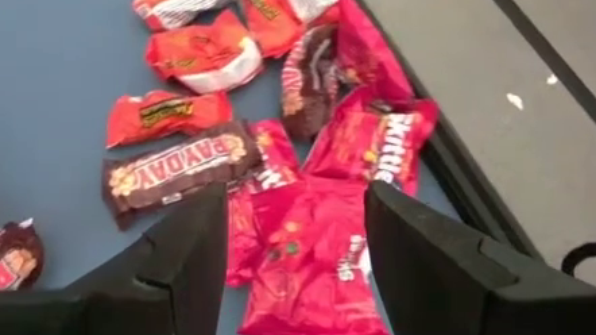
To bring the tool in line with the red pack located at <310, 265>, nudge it right.
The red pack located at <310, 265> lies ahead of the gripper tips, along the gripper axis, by 3.6 inches.
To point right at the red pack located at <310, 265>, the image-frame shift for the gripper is down.
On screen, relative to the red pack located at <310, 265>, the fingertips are higher.
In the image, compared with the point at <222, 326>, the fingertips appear higher.
